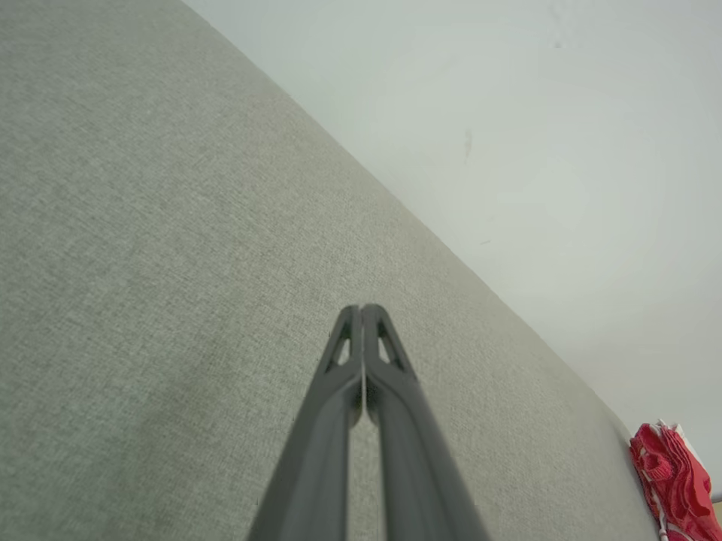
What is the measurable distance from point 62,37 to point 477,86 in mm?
493

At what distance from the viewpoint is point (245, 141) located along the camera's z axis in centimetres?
26.0

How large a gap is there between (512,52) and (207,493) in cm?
59.8

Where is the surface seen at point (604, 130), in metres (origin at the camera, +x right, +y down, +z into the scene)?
(0.361, -0.209, 0.551)

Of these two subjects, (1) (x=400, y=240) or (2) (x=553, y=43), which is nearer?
(1) (x=400, y=240)

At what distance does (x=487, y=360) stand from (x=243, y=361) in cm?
23.7

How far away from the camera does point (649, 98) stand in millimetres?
520

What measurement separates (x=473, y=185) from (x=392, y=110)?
0.588 feet

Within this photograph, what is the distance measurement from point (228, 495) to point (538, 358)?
41.5cm

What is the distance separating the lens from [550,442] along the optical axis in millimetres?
324

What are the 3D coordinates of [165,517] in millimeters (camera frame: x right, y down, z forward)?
(-66, 84, 117)

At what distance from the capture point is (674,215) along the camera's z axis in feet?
1.999

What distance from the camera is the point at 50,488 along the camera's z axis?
0.102 meters

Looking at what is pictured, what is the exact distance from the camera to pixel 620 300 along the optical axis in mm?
714

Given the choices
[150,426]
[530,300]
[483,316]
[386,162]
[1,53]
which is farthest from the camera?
[530,300]

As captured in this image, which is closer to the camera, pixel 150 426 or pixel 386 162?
pixel 150 426

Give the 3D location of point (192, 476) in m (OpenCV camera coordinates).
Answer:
(-0.062, 0.076, 0.128)

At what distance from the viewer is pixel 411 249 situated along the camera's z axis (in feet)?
1.171

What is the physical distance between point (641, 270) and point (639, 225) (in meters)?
0.100

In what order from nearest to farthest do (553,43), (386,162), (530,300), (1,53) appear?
(1,53) → (553,43) → (386,162) → (530,300)

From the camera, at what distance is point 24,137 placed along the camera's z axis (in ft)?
0.494

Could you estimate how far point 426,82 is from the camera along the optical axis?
0.541m

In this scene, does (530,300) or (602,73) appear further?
(530,300)
